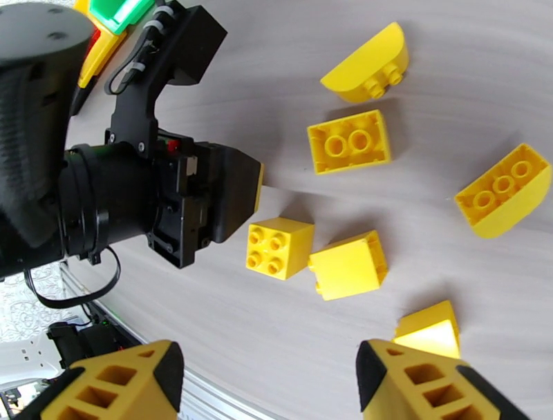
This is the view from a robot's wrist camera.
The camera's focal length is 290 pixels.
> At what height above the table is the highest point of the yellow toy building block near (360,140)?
2.2 centimetres.
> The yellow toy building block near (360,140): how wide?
3.1 centimetres.
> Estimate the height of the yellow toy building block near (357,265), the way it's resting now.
3.2 centimetres.
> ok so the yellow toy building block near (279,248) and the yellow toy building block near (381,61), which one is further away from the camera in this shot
The yellow toy building block near (279,248).
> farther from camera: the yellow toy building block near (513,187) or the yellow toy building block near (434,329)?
The yellow toy building block near (434,329).
